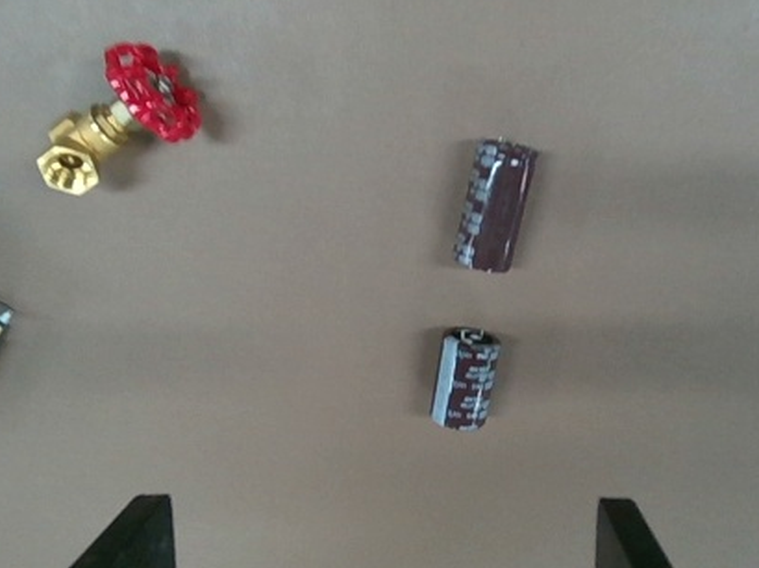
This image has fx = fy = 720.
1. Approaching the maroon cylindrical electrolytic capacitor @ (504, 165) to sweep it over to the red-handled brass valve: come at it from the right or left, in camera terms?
right
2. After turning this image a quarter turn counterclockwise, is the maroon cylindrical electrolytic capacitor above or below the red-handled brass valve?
above
